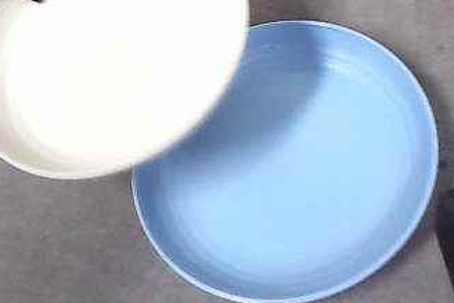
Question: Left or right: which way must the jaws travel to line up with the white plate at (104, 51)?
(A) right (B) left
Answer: (B) left

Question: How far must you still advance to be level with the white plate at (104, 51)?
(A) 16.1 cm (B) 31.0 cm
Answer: (B) 31.0 cm

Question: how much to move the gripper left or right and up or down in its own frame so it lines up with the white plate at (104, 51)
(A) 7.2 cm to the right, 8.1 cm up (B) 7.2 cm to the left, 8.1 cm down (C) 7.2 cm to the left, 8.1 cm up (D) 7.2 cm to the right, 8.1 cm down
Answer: (B) 7.2 cm to the left, 8.1 cm down

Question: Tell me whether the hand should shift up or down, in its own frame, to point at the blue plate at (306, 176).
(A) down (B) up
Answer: (A) down

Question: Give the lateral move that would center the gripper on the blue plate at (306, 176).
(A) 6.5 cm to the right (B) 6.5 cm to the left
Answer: (A) 6.5 cm to the right

